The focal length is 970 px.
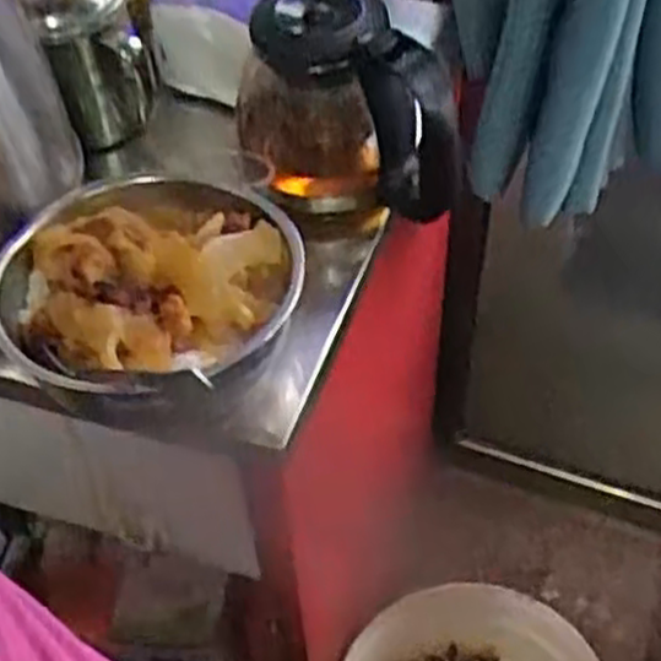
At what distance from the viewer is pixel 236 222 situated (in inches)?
20.89

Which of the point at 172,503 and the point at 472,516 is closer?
the point at 172,503

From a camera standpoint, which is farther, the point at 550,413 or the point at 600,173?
the point at 550,413

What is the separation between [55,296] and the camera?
0.518 meters

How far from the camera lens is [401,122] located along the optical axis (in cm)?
56.8

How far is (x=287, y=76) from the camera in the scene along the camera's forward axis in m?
0.581

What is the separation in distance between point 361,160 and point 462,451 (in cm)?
78.5

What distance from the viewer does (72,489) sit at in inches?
26.46

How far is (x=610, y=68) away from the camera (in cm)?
59.6

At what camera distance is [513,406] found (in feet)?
5.164

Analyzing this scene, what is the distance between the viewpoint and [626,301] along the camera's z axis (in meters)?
1.416

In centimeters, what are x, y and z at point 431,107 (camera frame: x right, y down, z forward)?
(5.6, -12.1, 54.3)

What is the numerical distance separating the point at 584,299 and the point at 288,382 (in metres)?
0.937

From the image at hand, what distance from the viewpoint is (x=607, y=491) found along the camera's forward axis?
50.03 inches

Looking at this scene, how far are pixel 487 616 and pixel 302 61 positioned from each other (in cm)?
62.0

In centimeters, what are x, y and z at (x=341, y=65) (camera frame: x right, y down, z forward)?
(0.7, -14.7, 56.1)

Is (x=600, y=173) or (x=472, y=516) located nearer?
(x=600, y=173)

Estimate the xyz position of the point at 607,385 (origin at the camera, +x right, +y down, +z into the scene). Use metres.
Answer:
(0.434, 0.087, 1.501)

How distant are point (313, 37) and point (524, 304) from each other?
953 mm

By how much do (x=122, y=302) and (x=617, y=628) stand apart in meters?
0.900

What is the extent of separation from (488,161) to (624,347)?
86.8cm

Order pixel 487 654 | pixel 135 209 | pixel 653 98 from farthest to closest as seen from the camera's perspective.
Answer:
pixel 487 654, pixel 653 98, pixel 135 209

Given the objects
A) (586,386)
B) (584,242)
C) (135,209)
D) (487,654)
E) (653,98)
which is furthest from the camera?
(586,386)
